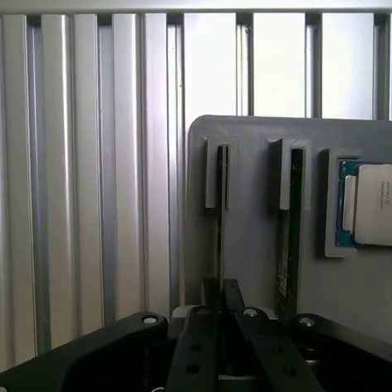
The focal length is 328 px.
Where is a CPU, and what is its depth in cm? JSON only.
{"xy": [389, 204], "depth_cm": 16.8}
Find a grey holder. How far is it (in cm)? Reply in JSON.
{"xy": [258, 135], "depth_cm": 18.1}
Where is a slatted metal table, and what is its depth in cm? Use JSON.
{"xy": [51, 160], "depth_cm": 18.8}
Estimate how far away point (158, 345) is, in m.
0.099
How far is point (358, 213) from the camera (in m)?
0.169
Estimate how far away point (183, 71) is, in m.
0.188
